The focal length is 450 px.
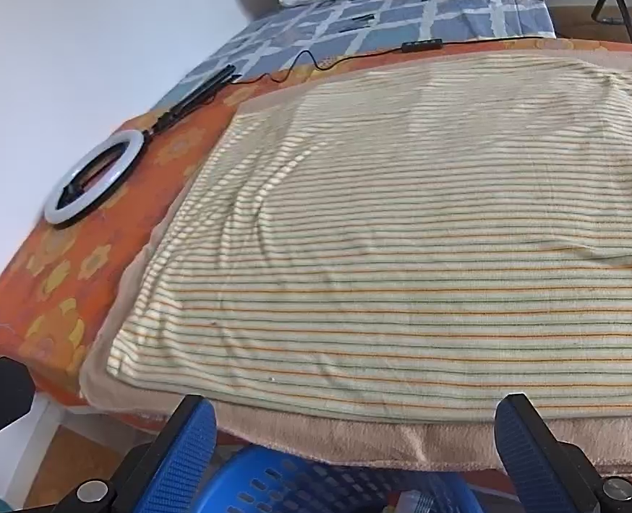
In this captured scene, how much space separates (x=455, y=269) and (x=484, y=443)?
0.439 ft

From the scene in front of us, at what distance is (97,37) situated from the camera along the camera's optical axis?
92.3 cm

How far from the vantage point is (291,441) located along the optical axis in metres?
0.282

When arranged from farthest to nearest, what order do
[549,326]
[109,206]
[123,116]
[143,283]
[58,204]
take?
[123,116] → [58,204] → [109,206] → [143,283] → [549,326]

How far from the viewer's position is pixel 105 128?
984 mm

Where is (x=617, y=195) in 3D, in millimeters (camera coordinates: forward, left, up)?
(312, -252, 56)

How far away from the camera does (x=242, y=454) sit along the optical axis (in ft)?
1.123

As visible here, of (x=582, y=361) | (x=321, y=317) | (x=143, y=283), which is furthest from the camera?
(x=143, y=283)

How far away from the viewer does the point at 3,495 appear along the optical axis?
0.680 metres

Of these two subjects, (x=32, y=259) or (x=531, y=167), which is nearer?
(x=531, y=167)

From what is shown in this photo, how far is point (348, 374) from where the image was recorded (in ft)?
0.970

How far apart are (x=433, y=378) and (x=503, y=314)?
0.066m

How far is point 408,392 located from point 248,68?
0.914 metres

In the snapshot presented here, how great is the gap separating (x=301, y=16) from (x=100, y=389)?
3.896 feet

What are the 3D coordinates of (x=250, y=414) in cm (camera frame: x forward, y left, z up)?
(30.1, 4.8, -11.1)

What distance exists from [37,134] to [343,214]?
794 millimetres

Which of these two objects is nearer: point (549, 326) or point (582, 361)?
point (582, 361)

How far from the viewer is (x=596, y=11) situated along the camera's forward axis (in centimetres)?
112.9

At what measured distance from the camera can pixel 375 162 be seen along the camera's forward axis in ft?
1.461

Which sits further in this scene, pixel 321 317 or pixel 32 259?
pixel 32 259

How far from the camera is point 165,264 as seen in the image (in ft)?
1.503

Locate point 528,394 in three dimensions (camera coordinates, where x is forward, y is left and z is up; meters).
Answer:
(0.235, -0.126, -0.082)

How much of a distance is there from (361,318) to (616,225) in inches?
8.47
